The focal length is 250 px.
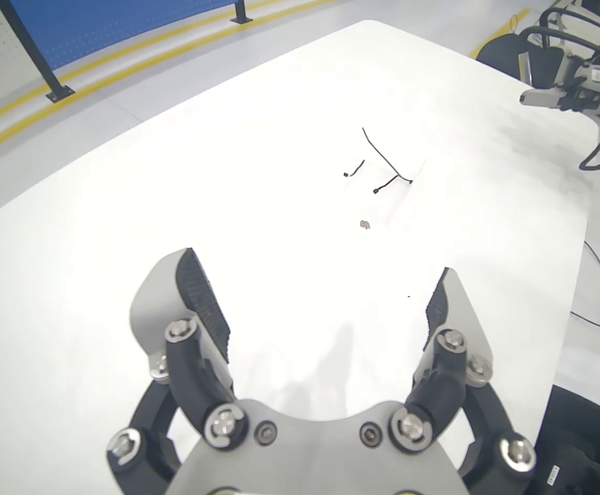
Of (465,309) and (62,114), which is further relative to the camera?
(62,114)

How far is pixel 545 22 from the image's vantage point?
0.953m

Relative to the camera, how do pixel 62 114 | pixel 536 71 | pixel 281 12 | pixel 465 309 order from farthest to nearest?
pixel 281 12 → pixel 62 114 → pixel 536 71 → pixel 465 309

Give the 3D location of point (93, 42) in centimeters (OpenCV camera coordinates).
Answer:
(-124.6, -123.2, 149.7)

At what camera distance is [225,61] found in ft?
5.835

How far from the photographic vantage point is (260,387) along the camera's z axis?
0.203 m

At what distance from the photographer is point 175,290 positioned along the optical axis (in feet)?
0.309

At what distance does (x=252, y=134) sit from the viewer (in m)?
0.380

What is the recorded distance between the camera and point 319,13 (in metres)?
2.264

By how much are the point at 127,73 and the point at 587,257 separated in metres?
2.850

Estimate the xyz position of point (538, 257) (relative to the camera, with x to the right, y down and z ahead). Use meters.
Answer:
(0.286, 0.012, 0.275)

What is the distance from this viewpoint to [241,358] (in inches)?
8.51

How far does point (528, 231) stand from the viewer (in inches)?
11.65

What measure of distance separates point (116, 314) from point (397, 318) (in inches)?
10.41

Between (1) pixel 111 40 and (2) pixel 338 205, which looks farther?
(1) pixel 111 40

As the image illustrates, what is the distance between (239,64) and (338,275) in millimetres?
2033

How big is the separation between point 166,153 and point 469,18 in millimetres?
3843

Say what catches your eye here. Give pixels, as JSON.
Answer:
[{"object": "zip ties", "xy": [387, 164]}]
